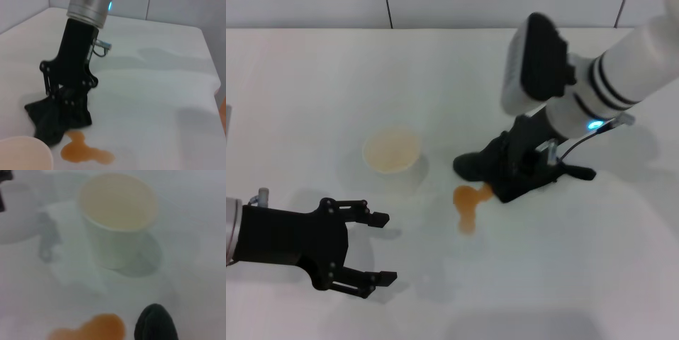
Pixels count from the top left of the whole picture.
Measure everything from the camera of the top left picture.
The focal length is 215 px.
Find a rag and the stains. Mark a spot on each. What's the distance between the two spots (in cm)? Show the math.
Rag: at (57, 118), depth ≈ 33.1 cm
Stains: at (85, 153), depth ≈ 31.0 cm
Gap in the image plane ≈ 6.5 cm
Depth gap = 33.1 - 31.0 = 2.1 cm
Straight-line distance = √(gap in the image plane² + depth gap²) = √(6.5² + 2.1²) = 6.8 cm
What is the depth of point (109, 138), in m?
0.34
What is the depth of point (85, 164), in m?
0.29
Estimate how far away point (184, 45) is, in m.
0.67
